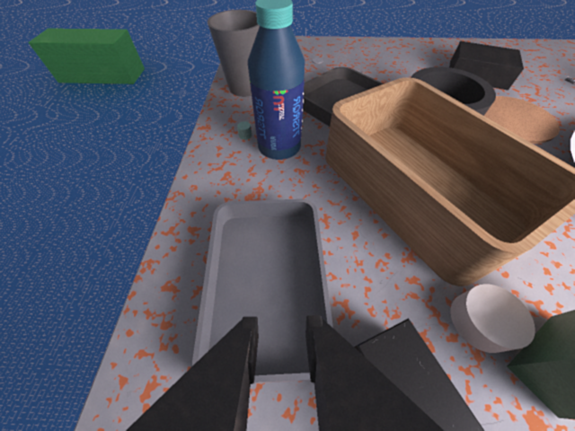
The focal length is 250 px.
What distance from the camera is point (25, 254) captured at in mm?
1144

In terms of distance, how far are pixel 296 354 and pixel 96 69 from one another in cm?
249.6

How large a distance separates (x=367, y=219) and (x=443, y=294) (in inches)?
3.64

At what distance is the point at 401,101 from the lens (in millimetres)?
310

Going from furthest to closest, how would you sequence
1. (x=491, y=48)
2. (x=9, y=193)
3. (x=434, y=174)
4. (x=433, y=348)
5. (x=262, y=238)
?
(x=9, y=193)
(x=491, y=48)
(x=434, y=174)
(x=262, y=238)
(x=433, y=348)

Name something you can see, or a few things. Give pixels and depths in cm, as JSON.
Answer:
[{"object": "tray", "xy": [265, 282], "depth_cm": 22.1}, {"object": "cap", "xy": [492, 319], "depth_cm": 18.4}, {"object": "bin", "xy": [457, 169], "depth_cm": 29.2}, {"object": "block", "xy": [419, 375], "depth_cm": 14.9}, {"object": "cup", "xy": [234, 46], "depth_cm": 32.5}, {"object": "bottle", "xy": [277, 81], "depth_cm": 23.2}]

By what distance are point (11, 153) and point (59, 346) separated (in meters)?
1.322

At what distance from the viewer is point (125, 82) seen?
1.946 metres

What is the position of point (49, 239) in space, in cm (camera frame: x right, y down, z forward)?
(-110.8, 11.1, 118.8)

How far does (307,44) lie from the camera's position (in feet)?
1.614

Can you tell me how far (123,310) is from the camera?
0.211 m

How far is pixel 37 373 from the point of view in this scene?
0.884 meters

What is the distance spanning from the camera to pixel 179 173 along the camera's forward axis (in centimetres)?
29.9

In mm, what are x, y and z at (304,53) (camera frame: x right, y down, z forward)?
(31, -300, 471)

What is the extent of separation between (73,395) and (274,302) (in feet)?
3.565

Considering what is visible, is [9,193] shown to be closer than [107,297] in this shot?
No

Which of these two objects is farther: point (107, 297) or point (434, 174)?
point (107, 297)

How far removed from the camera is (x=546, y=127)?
0.338 metres
